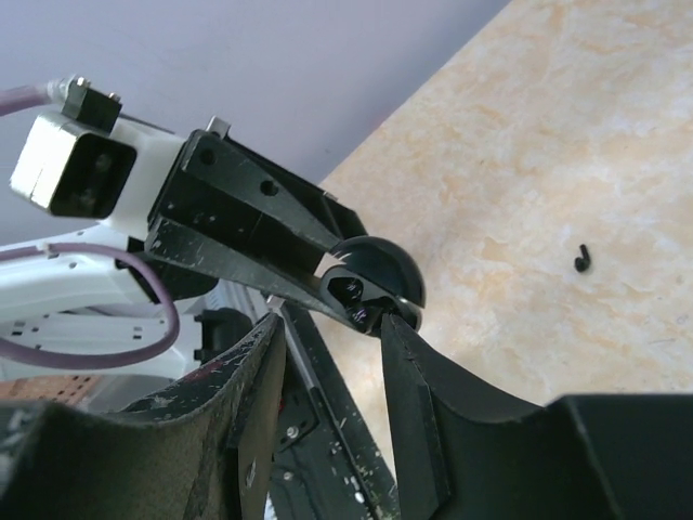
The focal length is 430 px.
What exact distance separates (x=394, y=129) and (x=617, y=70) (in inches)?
12.21

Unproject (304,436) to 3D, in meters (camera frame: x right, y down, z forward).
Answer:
(-0.052, 0.214, 0.525)

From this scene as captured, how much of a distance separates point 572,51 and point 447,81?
7.01 inches

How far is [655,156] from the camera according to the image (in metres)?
0.440

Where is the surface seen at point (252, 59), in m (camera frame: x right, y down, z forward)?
(-0.137, -0.299, 0.618)

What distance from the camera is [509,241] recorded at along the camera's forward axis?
0.493 m

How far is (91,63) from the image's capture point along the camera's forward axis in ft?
1.769

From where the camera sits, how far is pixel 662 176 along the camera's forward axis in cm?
42.8

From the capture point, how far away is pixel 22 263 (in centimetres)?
33.0

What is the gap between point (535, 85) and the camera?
0.569m

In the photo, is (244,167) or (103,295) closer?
(244,167)

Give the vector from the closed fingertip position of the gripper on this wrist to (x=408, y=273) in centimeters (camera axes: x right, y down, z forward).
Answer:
(2.9, -1.6, 2.3)

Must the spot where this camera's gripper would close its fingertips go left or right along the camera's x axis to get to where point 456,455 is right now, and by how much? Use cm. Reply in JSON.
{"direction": "right", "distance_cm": 1.8}

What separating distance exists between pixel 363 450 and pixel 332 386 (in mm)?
91

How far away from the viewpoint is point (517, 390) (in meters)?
0.418

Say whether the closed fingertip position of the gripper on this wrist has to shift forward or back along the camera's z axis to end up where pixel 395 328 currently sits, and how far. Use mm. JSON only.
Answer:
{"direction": "back", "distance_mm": 25}

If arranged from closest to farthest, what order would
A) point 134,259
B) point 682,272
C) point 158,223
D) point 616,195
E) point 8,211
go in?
point 158,223
point 134,259
point 682,272
point 616,195
point 8,211

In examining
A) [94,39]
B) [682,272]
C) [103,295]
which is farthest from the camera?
[94,39]

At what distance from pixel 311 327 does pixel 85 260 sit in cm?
33.3

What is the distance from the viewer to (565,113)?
0.524 meters

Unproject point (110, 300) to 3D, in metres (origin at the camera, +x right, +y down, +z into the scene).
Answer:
(-0.199, 0.031, 0.356)

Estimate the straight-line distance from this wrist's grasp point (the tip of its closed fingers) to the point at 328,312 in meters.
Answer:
0.055

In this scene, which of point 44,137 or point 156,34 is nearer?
point 44,137

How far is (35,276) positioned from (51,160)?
0.199m

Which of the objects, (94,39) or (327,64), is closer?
(94,39)

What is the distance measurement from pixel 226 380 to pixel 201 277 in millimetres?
263

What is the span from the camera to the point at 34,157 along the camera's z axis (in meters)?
0.181
